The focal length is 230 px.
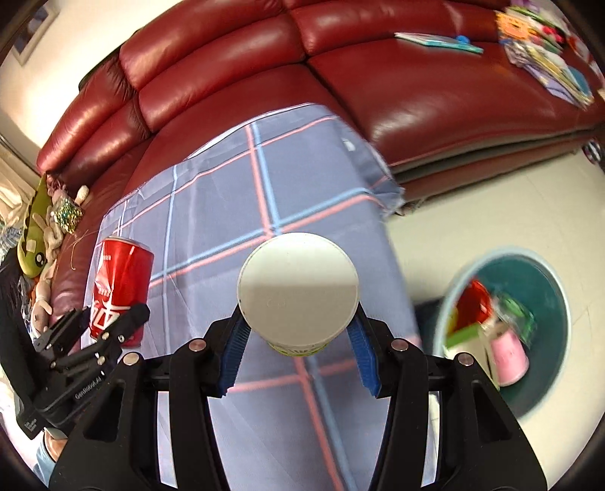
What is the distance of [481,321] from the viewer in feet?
0.793

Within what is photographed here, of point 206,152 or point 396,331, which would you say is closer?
point 396,331

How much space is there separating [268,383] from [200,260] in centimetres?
16.7

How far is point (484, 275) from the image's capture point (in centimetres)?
25.1

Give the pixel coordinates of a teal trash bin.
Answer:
(545, 324)

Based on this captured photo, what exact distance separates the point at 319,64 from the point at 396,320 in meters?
0.777

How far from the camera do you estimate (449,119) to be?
1.192ft

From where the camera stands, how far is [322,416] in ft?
0.515

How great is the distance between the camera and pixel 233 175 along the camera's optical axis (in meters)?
0.319

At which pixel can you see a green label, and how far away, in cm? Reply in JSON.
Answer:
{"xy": [298, 286], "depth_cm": 8.8}

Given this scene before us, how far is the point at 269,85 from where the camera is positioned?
58.4cm

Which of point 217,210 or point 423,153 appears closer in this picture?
point 217,210

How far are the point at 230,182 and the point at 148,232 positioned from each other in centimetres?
17.5

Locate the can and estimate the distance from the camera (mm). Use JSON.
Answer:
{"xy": [121, 283], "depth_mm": 150}

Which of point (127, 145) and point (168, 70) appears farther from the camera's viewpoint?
point (127, 145)

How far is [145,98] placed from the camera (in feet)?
2.200

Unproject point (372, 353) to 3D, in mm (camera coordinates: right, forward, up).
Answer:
(27, 75, -40)

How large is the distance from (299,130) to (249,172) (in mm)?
100

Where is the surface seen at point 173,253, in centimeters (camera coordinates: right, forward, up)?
(-17.6, 29.1, -1.4)

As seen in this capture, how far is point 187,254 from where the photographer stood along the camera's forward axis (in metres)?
0.281
